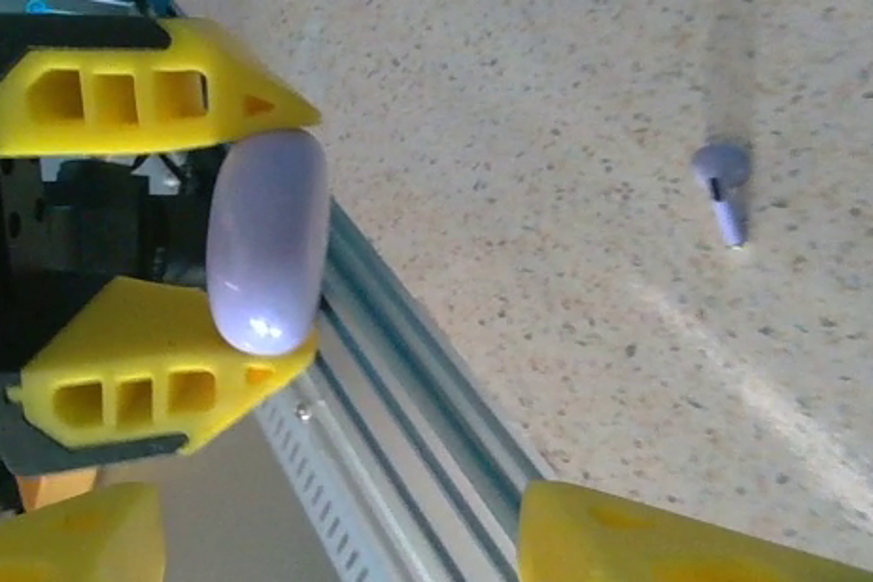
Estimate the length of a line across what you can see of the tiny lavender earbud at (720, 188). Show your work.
Physical size ≈ 2.8 cm
Endpoints: (720, 144), (720, 233)
Size in the image = 233 − 144 = 89 px
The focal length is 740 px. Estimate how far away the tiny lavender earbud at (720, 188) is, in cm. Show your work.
Depth = focal length × physical size / size in the image = 740 × 2.8 / 89 = 23.3 cm
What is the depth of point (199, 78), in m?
0.14
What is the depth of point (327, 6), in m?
0.43
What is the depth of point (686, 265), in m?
0.25
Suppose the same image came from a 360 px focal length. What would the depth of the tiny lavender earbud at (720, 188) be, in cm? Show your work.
Depth = focal length × physical size / size in the image = 360 × 2.8 / 89 = 11.3 cm
